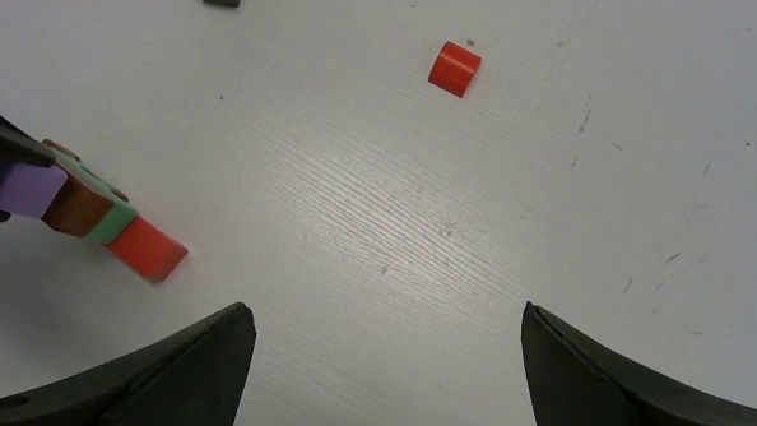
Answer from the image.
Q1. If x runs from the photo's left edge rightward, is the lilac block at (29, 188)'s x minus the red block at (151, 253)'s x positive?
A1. no

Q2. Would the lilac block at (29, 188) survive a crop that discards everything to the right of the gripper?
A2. yes

